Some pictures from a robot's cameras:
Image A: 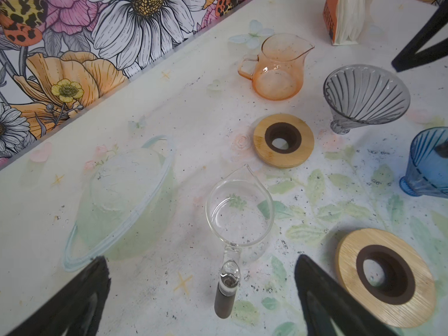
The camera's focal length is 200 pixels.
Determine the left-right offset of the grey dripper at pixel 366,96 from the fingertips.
right: 27.4 cm
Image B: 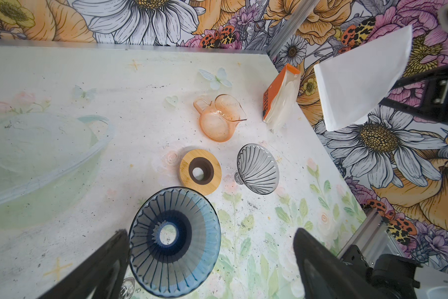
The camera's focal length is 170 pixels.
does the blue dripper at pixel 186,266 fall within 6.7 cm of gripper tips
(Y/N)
N
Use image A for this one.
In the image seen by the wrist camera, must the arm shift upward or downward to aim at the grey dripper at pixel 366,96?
up
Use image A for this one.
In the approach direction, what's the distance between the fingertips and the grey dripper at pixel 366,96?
approx. 26.8 cm
